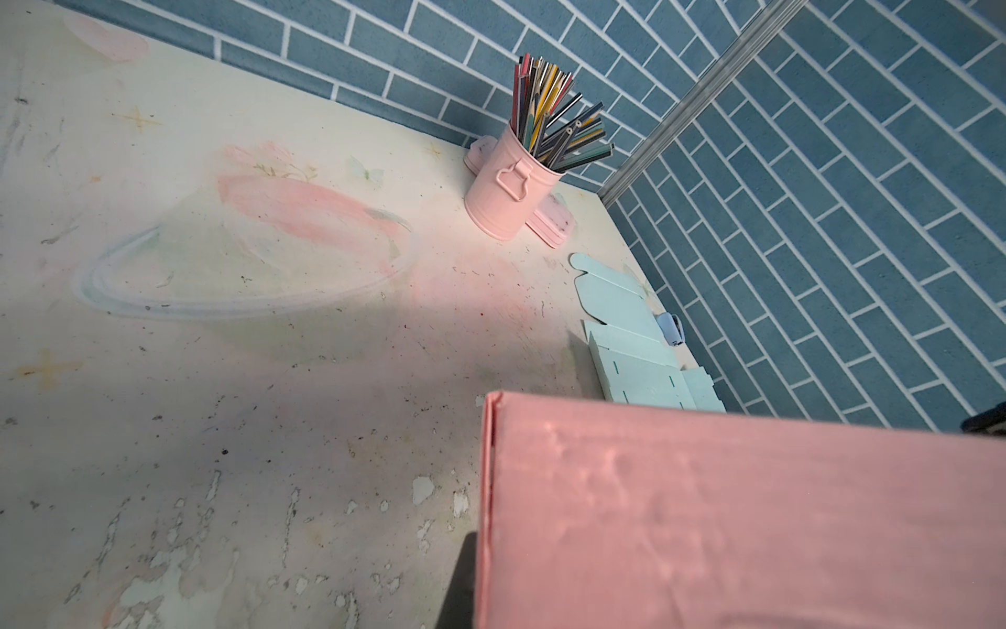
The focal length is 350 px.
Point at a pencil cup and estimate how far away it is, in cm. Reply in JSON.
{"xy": [515, 182], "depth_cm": 44.8}
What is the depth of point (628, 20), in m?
0.546
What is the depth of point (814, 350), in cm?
62.4
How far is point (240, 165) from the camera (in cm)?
33.5
